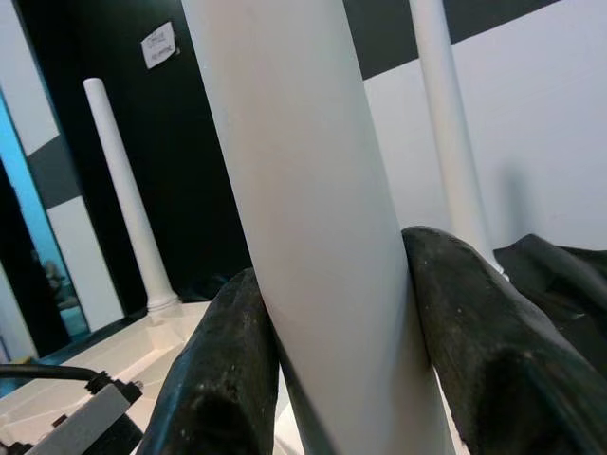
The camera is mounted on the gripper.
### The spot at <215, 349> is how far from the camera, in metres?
0.061 m.

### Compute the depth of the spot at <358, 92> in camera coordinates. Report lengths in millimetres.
76 mm.

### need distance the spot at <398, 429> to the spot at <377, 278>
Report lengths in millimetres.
29 mm.

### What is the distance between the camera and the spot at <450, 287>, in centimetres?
6.4 cm.

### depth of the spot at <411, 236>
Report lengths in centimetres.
8.1 cm.

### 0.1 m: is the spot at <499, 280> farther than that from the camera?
No.

